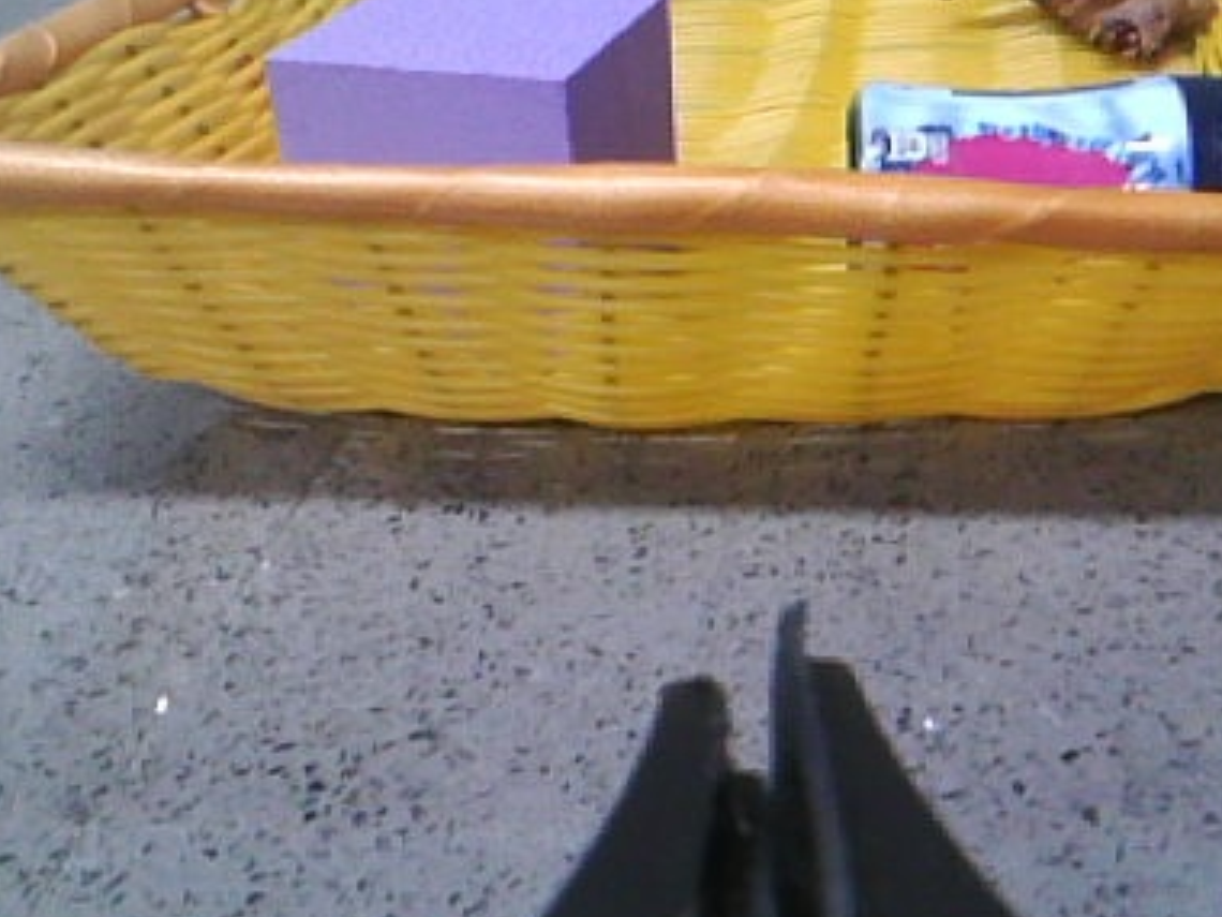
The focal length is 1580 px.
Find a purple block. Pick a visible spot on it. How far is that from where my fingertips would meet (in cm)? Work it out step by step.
Where the fingertips would meet: pixel (773, 796), depth ~ 11.7 cm
Purple block: pixel (445, 69), depth ~ 28.5 cm
Forward = object depth - fingertip depth = 28.5 - 11.7 = 16.8 cm
Right of the fingertips ~ -5.5 cm
Down from the fingertips ~ -8.4 cm
Straight-line distance = sqrt(forward**2 + right**2 + down**2) = sqrt(16.8**2 + (-5.5)**2 + (-8.4)**2) = 19.6 cm
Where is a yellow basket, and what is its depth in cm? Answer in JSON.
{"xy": [754, 284], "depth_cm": 25.5}
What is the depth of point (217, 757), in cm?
23.1
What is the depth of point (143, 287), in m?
0.269
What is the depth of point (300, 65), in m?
0.292
